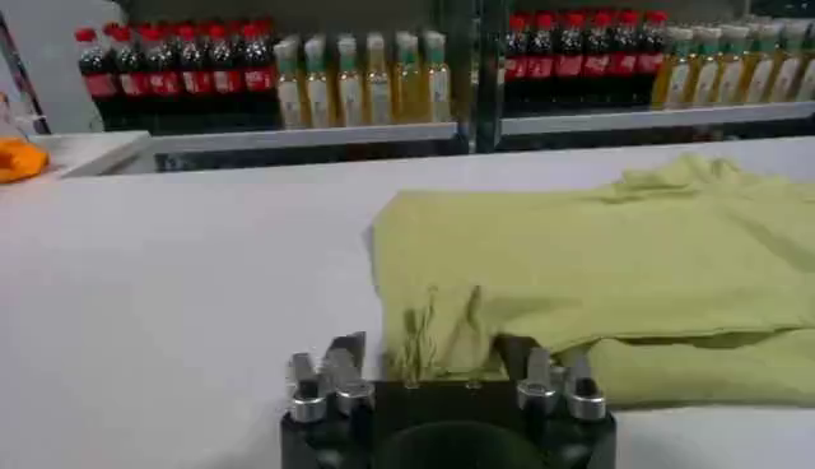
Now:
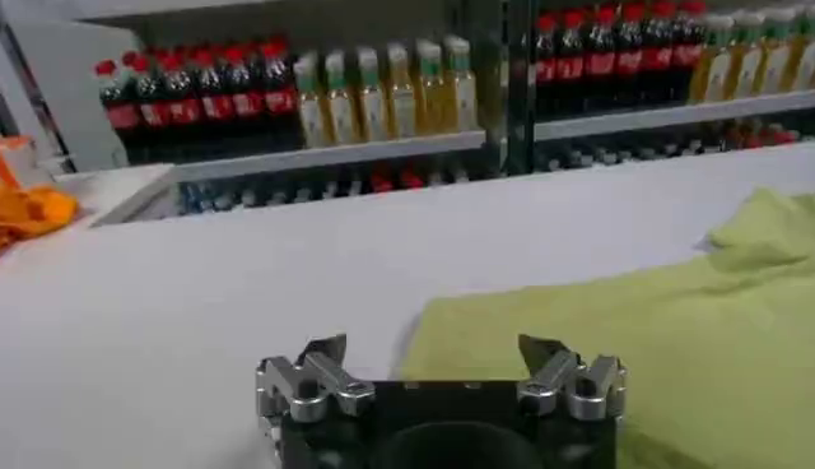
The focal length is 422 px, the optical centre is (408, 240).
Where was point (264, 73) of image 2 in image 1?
[244, 52]
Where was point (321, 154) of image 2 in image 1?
[298, 135]
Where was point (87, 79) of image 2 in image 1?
[67, 45]
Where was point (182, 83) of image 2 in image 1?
[163, 56]
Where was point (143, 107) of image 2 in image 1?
[121, 77]
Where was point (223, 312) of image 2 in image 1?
[176, 247]
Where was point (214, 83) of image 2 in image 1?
[195, 58]
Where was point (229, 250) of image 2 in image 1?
[190, 201]
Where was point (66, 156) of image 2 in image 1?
[40, 116]
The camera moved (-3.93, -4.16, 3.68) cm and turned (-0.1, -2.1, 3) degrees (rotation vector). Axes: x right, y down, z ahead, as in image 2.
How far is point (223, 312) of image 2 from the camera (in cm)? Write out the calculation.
In image 1: (176, 247)
Lens distortion: small
With the camera's turn undone = (176, 247) rotated by (0.1, 2.1, -3) degrees = (196, 258)
Shift in y = 258 − 312 = -54 px
Pixels from centre = 258 − 240 = 18 px
Depth = (focal length × move down − pixels from centre × move ahead) / shift = (422 × (-4.16) − 18 × 3.68) / (-54) = (-1755.52 − 66.24) / (-54) = -1821.76 / (-54) = 33.7 cm
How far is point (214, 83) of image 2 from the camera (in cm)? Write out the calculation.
In image 1: (195, 58)
Lens distortion: small
With the camera's turn undone = (195, 58) rotated by (0.1, 2.1, -3) degrees = (205, 71)
Shift in y = 71 − 83 = -12 px
Pixels from centre = 71 − 240 = -169 px
Depth = (focal length × move down − pixels from centre × move ahead) / shift = (422 × (-4.16) − (-169) × 3.68) / (-12) = (-1755.52 − (-621.92)) / (-12) = -1133.6 / (-12) = 94.5 cm
